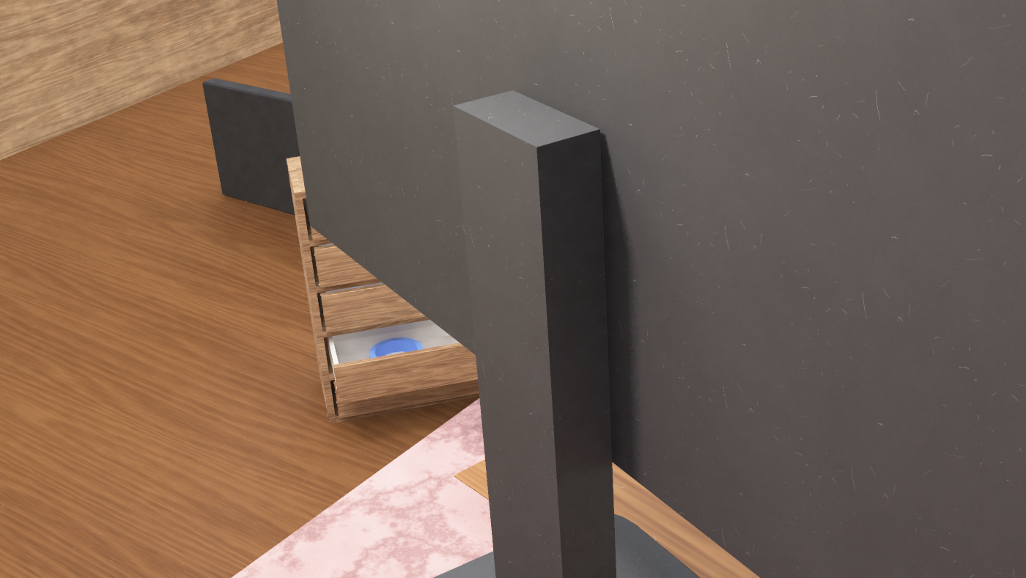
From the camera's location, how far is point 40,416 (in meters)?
2.43

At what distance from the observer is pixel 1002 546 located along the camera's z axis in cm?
32.5

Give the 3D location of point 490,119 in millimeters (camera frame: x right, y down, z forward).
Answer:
(-8, -58, 441)

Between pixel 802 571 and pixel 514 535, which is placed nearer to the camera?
pixel 802 571

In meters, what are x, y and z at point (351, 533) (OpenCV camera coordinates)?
(-0.088, 0.133, 0.698)

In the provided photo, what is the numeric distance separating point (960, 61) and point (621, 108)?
13.9 centimetres

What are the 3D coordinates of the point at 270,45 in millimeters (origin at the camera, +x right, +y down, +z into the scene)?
(-869, -869, 4597)

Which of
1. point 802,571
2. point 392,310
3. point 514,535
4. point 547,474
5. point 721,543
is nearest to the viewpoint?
point 802,571

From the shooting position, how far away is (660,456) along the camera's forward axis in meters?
0.46

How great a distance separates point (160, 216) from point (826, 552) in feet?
10.02

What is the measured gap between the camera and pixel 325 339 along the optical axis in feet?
7.91

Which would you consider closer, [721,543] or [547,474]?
[721,543]

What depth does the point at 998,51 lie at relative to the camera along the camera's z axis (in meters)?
0.28

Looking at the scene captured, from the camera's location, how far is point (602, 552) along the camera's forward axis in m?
0.50

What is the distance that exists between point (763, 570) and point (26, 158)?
143.79 inches

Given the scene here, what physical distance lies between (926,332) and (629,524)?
36.7cm

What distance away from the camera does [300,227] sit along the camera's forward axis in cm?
216.0

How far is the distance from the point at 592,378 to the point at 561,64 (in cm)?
11.2

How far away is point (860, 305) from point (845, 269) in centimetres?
1.0

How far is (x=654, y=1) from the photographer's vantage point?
1.255ft

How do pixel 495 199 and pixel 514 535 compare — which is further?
pixel 514 535

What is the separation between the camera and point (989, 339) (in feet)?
1.01

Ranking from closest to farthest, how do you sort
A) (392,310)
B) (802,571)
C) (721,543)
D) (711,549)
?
(802,571), (721,543), (711,549), (392,310)
